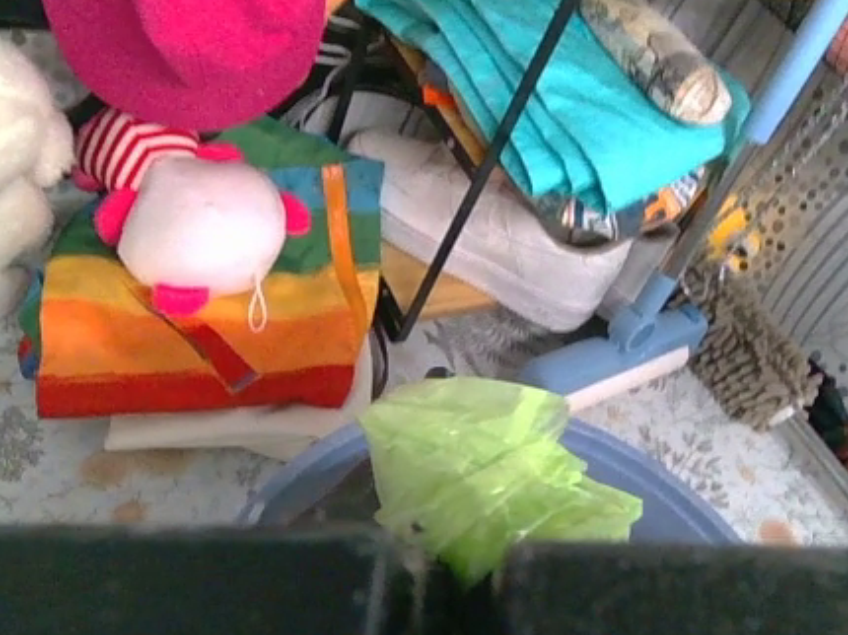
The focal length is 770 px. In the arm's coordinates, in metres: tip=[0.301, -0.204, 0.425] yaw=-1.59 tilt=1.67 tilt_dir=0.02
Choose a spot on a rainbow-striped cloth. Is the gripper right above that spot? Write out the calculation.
Rainbow-striped cloth: at (107, 352)
Spot straight below the gripper: below the image
Gap right in the image ≈ -0.127 m
Gap up in the image ≈ 0.250 m
Image right, in the arm's axes = (cos(yaw), sin(yaw)) = (cos(-1.59), sin(-1.59)) = (-0.019, -1.000)
Image up, in the arm's axes = (-sin(yaw), cos(yaw)) = (1.000, -0.019)
Move = gap right · image right + gap up · image up = -0.127 · (-0.019, -1.000) + 0.250 · (1.000, -0.019) = (0.252, 0.122) m
New position = tip + move = (0.301, -0.204) + (0.252, 0.122) = (0.553, -0.082) m
Distance to move = √(0.252² + 0.122²) = 0.280 m
Lined up (within 0.02 m)? 0.280 ≥ 0.02, so no
